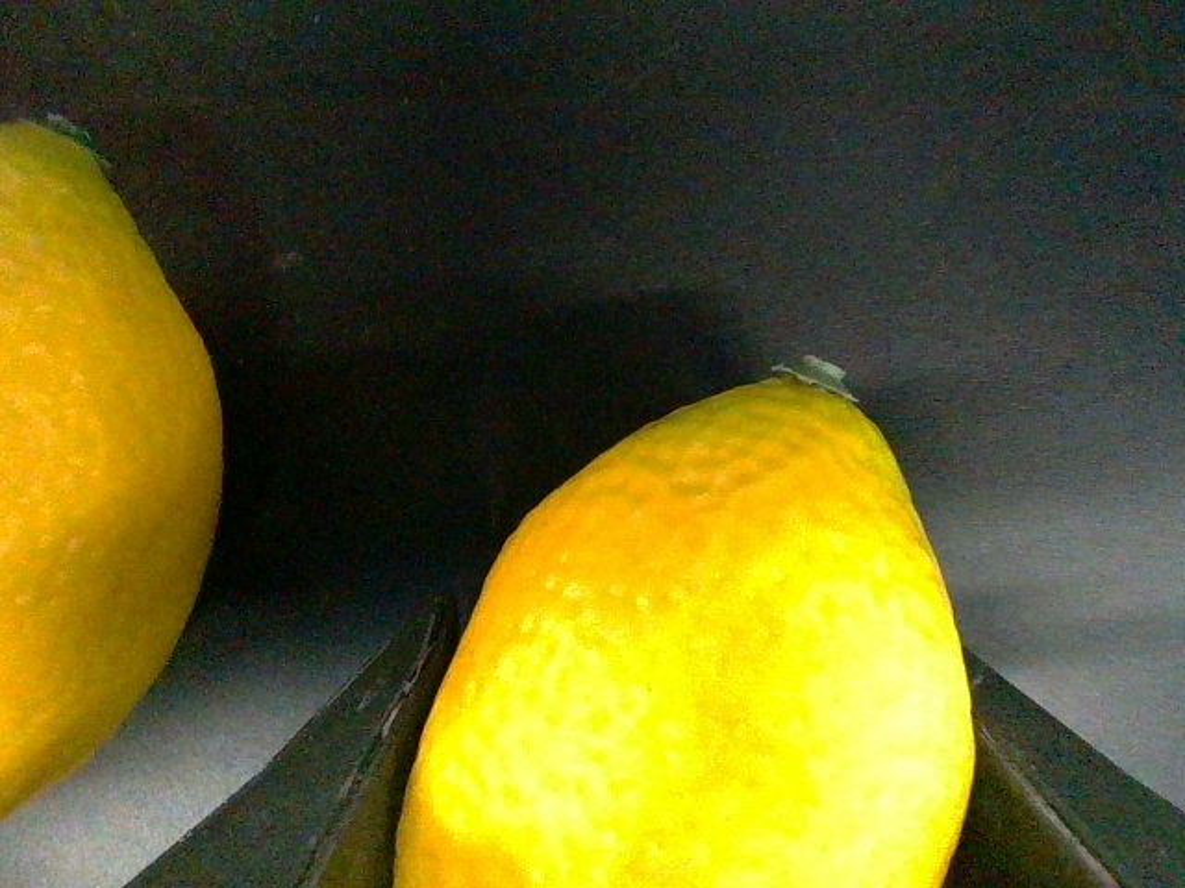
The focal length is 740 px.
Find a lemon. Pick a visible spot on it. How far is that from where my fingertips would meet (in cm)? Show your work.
Where the fingertips would meet: at (650, 618), depth ≈ 10.0 cm
Lemon: at (706, 685), depth ≈ 6.1 cm
Forward = object depth − fingertip depth = 6.1 − 10.0 = -3.9 cm
Right of the fingertips ≈ 0.2 cm
Down from the fingertips ≈ -0.3 cm
Total distance = √(forward² + right² + down²) = √((-3.9)² + 0.2² + (-0.3)²) = 3.9 cm
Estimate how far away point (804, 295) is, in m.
0.12
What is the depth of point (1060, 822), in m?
0.06
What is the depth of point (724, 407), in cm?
7.8
